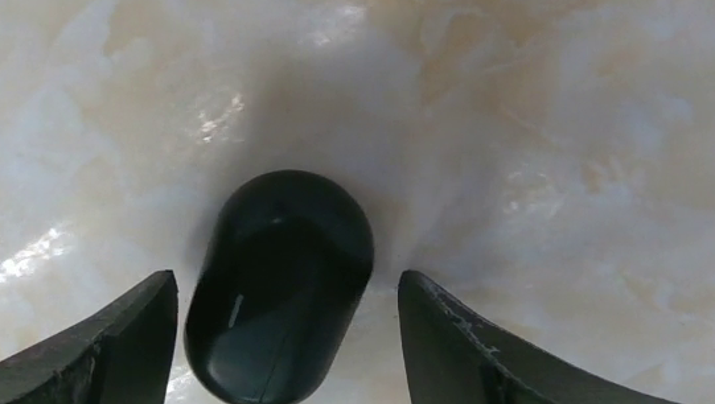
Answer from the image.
Need depth of pixel <291, 165> from the camera. A rough figure will do.
Answer: 14 centimeters.
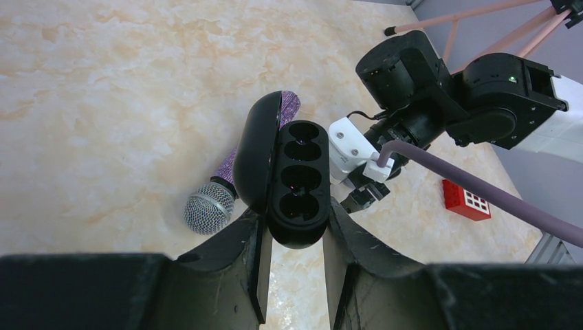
Need depth of pixel <156, 58> from the camera. A rough figure will do.
Answer: 39 centimeters.
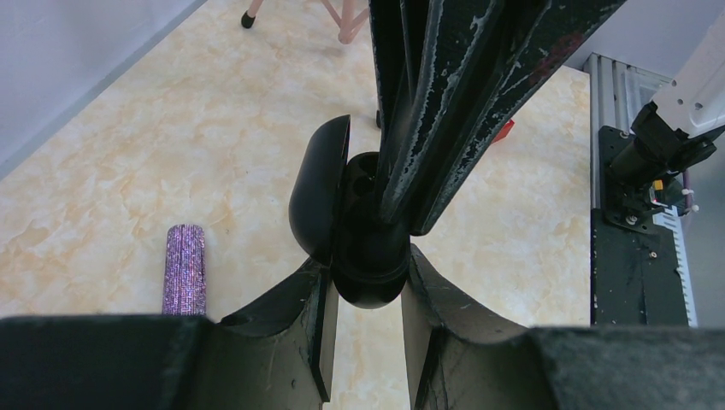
Need depth of pixel <609, 96> from the camera. A rough figure will do.
Answer: 67 centimeters.
